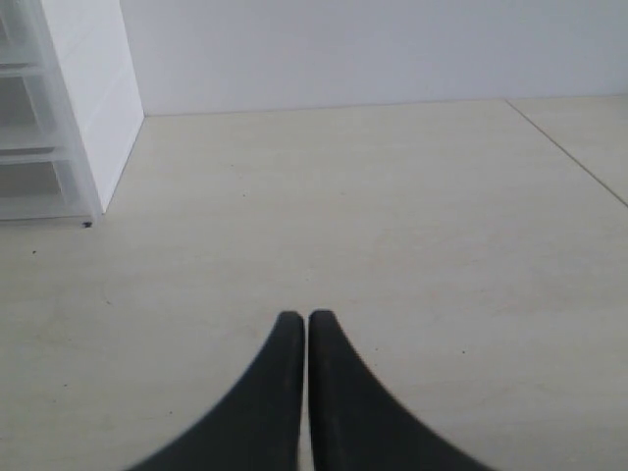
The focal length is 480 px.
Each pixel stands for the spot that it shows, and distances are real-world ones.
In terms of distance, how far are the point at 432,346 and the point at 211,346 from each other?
153 mm

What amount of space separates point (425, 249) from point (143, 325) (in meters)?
0.238

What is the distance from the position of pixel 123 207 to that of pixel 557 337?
15.63 inches

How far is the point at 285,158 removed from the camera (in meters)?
0.565

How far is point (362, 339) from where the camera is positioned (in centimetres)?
34.3

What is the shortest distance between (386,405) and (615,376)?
31.3 centimetres

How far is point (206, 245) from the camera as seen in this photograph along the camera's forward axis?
43.0cm

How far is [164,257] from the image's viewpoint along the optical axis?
1.370 feet

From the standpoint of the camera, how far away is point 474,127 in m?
0.635

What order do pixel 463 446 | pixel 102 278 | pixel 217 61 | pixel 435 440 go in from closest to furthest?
pixel 435 440
pixel 463 446
pixel 102 278
pixel 217 61

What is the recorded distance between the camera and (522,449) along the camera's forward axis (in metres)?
0.277

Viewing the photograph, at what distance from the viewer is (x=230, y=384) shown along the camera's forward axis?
0.313 metres

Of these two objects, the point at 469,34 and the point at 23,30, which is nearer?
the point at 23,30

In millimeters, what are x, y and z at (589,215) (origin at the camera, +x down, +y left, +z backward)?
(0, -265, -468)

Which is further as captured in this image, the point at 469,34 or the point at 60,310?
the point at 469,34

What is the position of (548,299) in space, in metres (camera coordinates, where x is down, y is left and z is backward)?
(0.065, -0.181, -0.375)

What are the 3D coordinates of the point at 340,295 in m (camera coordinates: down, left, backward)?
(0.063, -0.022, -0.378)

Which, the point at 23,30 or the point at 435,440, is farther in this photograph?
the point at 23,30

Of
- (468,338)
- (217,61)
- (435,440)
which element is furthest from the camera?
(217,61)

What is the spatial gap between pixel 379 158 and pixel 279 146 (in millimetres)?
123

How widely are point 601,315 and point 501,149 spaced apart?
0.874ft

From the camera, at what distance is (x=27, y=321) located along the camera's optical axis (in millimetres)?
358

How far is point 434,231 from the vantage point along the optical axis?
1.470 ft
